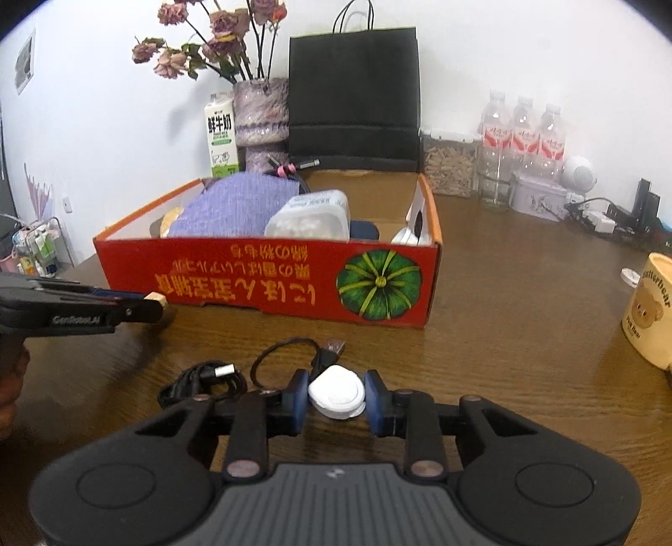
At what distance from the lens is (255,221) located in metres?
0.281

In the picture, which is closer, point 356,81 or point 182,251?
point 182,251

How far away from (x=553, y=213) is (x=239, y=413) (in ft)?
1.946

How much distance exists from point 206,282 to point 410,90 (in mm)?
465

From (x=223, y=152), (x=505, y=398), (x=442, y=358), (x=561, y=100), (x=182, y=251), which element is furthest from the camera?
(x=223, y=152)

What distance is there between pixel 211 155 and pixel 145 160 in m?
0.414

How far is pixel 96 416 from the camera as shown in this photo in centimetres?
16.3

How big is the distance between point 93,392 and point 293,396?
194 mm

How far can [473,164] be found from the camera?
490 mm

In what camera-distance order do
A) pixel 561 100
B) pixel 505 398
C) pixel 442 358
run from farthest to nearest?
pixel 561 100 > pixel 442 358 > pixel 505 398

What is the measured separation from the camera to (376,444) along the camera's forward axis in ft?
0.511

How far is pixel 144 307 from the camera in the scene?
19.8 cm

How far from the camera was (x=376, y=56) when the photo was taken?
1.387ft

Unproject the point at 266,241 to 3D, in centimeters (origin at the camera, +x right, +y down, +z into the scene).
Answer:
(-4.9, -4.2, 20.9)

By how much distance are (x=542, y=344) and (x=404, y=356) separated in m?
0.118

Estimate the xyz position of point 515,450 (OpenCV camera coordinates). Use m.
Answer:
(0.040, 0.033, 0.056)

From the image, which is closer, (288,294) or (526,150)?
(288,294)

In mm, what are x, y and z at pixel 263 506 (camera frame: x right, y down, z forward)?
(-13, 35, 45)

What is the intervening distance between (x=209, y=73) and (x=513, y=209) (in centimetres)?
80.0

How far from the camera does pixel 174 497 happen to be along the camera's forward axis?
0.140 ft

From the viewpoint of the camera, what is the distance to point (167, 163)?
807 mm

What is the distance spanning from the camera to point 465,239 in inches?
14.70

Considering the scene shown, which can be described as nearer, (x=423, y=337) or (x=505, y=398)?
(x=505, y=398)
